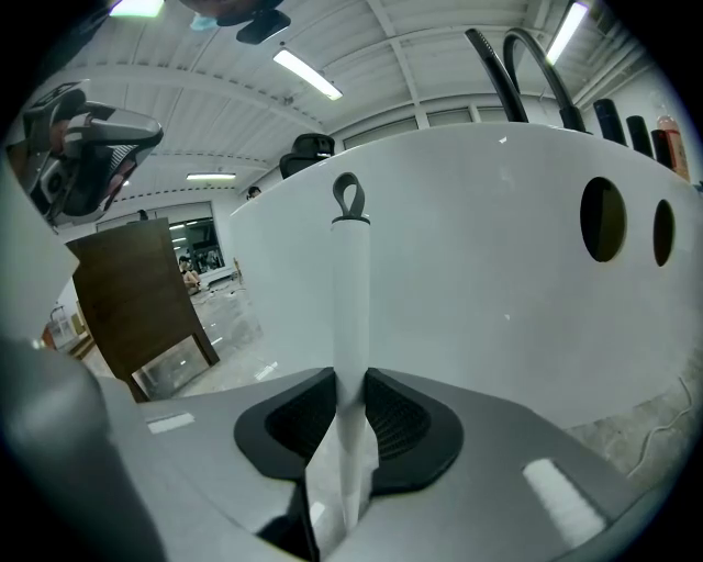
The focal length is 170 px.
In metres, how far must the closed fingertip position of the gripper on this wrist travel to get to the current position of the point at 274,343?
0.38

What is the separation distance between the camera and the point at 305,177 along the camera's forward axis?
208mm

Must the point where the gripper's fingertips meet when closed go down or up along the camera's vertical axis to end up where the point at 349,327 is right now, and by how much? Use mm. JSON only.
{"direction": "up", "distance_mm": 28}

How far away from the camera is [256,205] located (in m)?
0.26

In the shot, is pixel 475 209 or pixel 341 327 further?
pixel 475 209

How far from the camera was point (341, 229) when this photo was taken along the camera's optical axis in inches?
3.74

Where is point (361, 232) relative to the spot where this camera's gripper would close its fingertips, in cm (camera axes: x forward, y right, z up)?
(-1.1, 1.3, 8.4)

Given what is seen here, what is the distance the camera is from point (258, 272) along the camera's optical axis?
12.80 inches

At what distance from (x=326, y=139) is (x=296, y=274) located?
1.04m

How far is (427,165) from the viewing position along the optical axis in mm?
146

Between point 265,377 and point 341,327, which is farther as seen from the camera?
point 265,377

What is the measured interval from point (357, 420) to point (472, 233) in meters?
0.21

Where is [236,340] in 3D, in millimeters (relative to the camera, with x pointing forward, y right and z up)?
(854, -694, -340)

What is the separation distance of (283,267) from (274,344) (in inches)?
9.68

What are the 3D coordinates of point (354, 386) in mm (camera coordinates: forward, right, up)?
(92, 1, -63)

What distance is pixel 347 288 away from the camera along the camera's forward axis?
0.308ft

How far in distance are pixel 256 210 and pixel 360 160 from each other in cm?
21.1

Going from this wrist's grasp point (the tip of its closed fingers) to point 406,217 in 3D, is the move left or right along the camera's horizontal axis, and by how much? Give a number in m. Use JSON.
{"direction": "right", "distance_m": 0.071}

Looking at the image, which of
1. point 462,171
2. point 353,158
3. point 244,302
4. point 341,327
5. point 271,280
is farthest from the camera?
point 244,302

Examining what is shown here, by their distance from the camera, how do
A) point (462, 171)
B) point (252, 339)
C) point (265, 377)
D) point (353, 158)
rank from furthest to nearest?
point (252, 339)
point (265, 377)
point (353, 158)
point (462, 171)

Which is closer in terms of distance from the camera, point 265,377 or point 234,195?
point 265,377

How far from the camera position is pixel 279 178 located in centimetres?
355.4

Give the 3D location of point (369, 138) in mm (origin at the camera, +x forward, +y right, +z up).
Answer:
(2597, 344, 2829)

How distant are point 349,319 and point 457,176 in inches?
7.10

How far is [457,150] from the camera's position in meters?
0.13

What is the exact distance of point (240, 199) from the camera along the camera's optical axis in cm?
428.3

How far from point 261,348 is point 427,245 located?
2.885 feet
